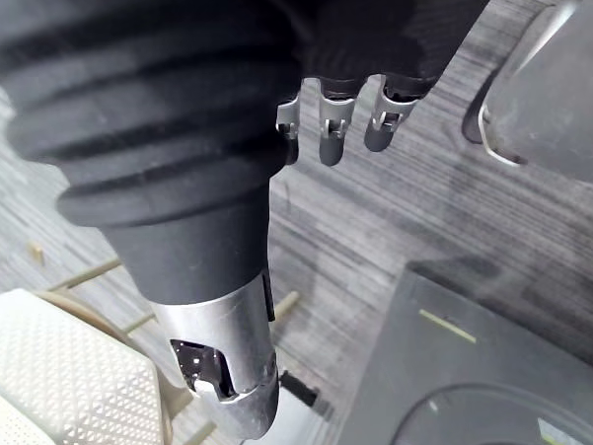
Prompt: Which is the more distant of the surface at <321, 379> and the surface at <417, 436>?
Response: Of the two, the surface at <321, 379> and the surface at <417, 436>, the farther is the surface at <321, 379>.

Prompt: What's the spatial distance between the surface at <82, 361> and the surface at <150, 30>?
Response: Measured in 3D, the distance from the surface at <82, 361> to the surface at <150, 30> is 50.8 cm.

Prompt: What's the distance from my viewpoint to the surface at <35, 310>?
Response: From where the picture was taken, the surface at <35, 310> is about 45.6 cm away.

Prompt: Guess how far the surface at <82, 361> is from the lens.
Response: In this image, the depth of the surface at <82, 361> is roughly 40.1 cm.

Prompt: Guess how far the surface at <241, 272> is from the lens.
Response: Seen from the camera, the surface at <241, 272> lies at a depth of 6.4 cm.

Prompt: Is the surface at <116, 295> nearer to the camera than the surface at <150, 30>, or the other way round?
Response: Comparing how far the surface at <150, 30> and the surface at <116, 295> are from the camera, the nearer is the surface at <150, 30>.

